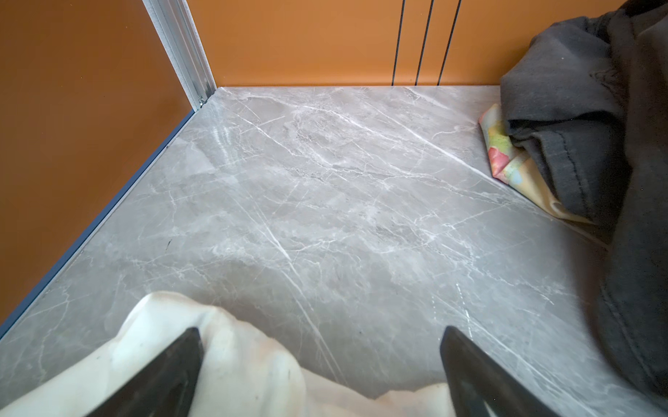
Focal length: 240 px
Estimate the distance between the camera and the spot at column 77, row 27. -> Approximately 25.1 cm.
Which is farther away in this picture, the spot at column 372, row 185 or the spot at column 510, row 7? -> The spot at column 510, row 7.
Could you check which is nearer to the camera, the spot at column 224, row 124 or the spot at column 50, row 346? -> The spot at column 50, row 346.
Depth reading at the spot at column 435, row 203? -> Approximately 22.7 cm.
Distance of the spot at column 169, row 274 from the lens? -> Approximately 19.2 cm.
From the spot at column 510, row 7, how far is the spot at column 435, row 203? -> Approximately 30.1 cm.
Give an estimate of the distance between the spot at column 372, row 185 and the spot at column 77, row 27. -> Approximately 35.9 cm.
